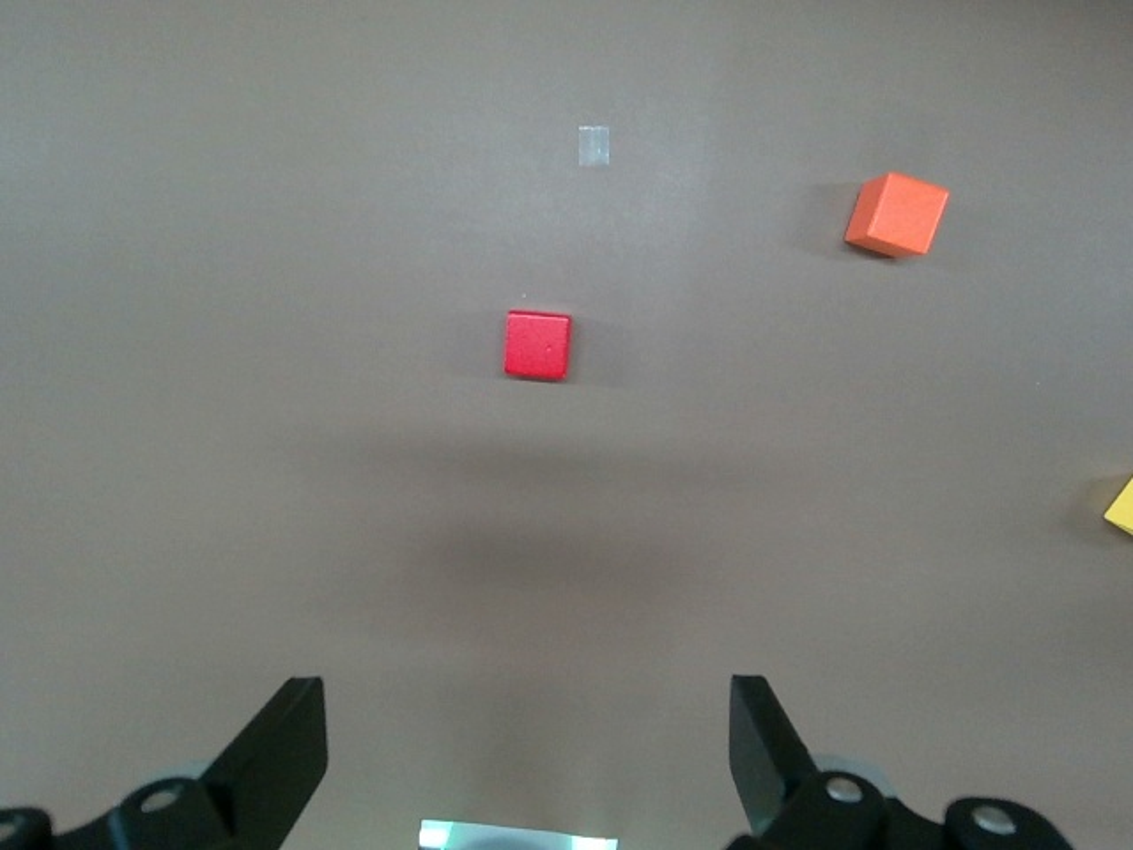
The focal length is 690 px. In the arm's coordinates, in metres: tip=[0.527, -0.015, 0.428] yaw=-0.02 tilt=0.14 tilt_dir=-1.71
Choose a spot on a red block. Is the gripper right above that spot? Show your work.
Red block: pixel (537, 337)
Going straight down, the gripper lands at: (567, 393)
Error right in the image ≈ -0.022 m
Error up in the image ≈ 0.052 m
Image right, in the arm's axes = (cos(yaw), sin(yaw)) = (cos(-0.02), sin(-0.02)) = (1.000, -0.020)
Image up, in the arm's axes = (-sin(yaw), cos(yaw)) = (0.020, 1.000)
Move = error right × image right + error up × image up = -0.022 × (1.000, -0.020) + 0.052 × (0.020, 1.000) = (-0.021, 0.052) m
New position = tip + move = (0.527, -0.015) + (-0.021, 0.052) = (0.506, 0.037) m
Distance to move = √((-0.021)² + 0.052²) = 0.056 m
Lined up (within 0.02 m)? 0.056 ≥ 0.02, so no
